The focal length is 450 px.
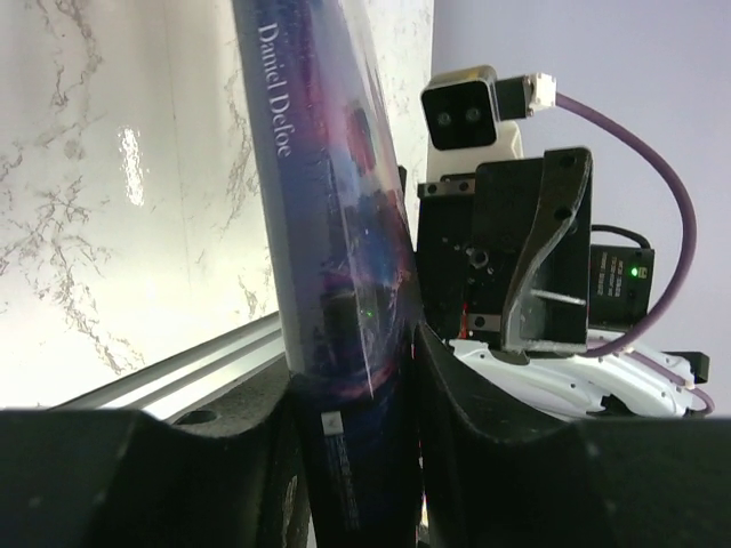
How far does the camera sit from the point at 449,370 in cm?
10.3

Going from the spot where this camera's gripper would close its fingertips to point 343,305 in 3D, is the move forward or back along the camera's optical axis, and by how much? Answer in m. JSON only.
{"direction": "back", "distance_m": 0.058}

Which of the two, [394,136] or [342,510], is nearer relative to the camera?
[342,510]

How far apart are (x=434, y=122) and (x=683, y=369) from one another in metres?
0.376

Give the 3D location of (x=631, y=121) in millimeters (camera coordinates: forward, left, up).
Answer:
(668, -390, 233)

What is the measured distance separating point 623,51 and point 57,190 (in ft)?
2.403

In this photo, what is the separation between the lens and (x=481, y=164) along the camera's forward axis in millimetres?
253

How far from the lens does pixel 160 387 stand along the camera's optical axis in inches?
14.61

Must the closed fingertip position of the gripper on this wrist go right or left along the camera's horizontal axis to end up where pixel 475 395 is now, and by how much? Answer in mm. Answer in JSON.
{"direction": "right", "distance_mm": 22}

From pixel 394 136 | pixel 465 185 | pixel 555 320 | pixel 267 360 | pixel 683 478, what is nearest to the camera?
pixel 683 478

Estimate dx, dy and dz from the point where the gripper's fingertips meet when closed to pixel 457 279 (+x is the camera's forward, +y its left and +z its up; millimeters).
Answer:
(103, -50, 17)

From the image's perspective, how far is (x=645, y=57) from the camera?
2.100 feet

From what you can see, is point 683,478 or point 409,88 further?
point 409,88

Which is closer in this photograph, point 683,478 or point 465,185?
point 683,478

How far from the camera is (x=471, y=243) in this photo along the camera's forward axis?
0.827 ft

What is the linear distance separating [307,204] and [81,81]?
0.933 feet

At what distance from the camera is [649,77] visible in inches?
25.35

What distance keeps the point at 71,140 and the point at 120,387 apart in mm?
181

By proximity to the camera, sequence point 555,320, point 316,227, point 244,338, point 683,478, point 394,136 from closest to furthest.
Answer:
point 683,478 < point 316,227 < point 555,320 < point 244,338 < point 394,136

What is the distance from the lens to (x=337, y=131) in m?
0.098

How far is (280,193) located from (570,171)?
171 mm

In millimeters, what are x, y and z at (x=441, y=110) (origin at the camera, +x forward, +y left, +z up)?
(267, -41, 99)

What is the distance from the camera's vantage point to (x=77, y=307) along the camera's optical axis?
30.4 centimetres

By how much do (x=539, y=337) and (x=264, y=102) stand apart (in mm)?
158

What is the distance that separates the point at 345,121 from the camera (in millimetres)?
103

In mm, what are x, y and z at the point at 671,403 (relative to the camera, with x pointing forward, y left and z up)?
(440, -297, -127)

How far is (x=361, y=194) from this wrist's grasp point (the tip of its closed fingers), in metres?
0.058
